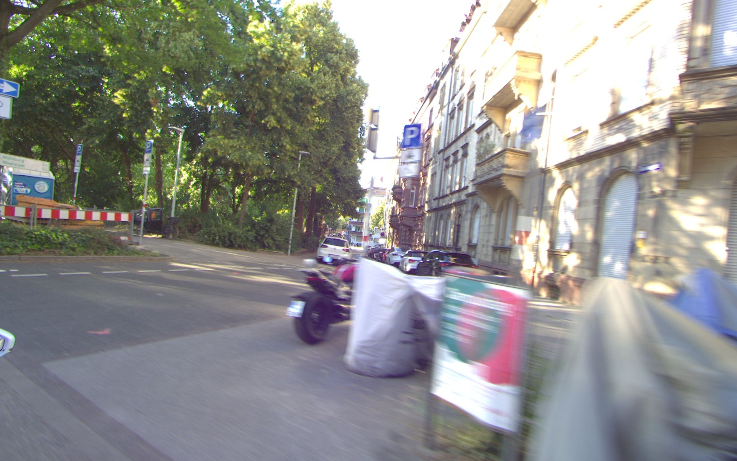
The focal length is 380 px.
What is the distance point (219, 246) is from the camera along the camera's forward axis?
16556 mm

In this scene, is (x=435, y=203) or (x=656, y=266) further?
(x=435, y=203)

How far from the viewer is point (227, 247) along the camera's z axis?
17017mm

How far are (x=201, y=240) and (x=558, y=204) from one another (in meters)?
14.1

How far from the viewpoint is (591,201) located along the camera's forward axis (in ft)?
36.7

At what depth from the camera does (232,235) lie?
1699 cm

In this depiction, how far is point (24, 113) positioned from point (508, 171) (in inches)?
990

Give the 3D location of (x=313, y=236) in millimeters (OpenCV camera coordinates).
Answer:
(-6801, -496, 45672)

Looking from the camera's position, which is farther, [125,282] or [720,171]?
[720,171]

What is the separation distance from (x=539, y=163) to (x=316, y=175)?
86.7 feet

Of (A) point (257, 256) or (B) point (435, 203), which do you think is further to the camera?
(B) point (435, 203)

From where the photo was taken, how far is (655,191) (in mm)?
8889

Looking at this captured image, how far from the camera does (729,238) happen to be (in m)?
8.19

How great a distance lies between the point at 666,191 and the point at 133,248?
14.2 meters

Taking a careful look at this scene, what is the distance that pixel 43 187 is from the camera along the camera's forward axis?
44.3 ft

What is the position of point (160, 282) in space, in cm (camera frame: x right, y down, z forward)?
(-419, 81, 756)

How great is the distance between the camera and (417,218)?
124 feet

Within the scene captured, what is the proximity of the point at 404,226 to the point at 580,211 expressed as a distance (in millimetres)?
30252

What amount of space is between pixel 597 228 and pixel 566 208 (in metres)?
2.09

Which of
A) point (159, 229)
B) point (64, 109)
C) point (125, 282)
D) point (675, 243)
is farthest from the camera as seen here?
point (64, 109)

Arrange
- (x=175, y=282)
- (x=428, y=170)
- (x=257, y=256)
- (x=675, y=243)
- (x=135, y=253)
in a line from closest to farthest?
(x=175, y=282) < (x=675, y=243) < (x=135, y=253) < (x=257, y=256) < (x=428, y=170)

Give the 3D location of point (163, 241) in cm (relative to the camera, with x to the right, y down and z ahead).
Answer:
(-834, 3, 1528)

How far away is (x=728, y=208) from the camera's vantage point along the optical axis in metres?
7.95
